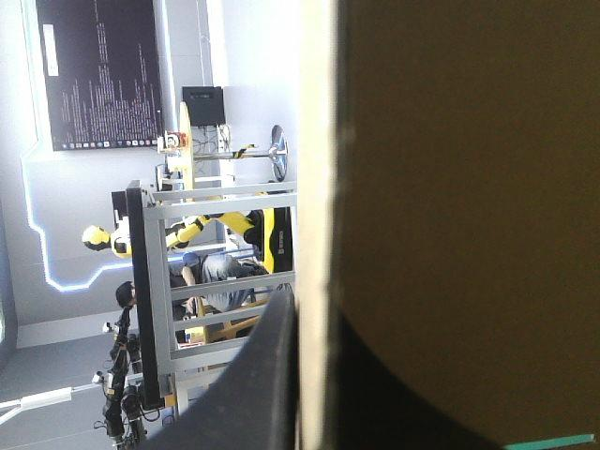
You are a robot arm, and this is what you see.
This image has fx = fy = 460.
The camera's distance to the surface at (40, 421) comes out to 3.26 meters.
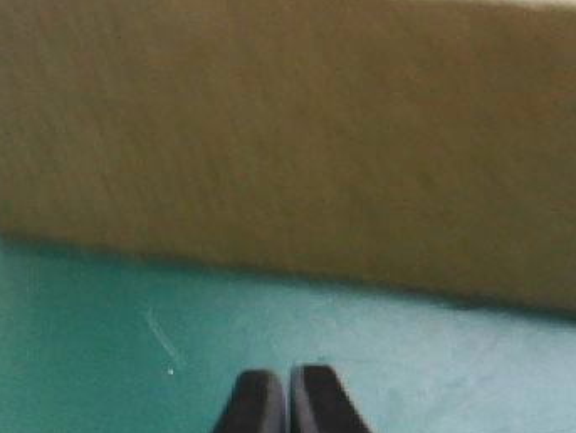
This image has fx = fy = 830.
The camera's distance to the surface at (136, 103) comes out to 0.19 meters.
